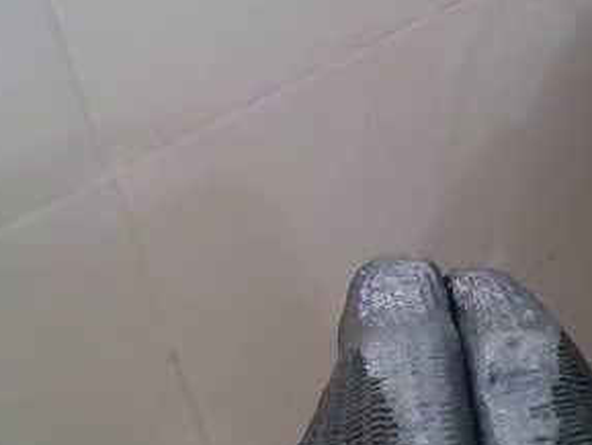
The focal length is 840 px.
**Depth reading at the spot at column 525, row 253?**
0.597 m

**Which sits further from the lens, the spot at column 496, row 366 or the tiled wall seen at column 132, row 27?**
The tiled wall seen at column 132, row 27

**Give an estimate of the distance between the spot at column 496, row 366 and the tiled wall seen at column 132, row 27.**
0.294 m

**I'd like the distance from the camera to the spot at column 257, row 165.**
0.404 m

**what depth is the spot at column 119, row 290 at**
0.380 m

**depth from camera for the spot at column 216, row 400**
0.446 m

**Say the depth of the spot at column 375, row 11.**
0.418 m

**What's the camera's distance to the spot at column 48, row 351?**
0.369 m

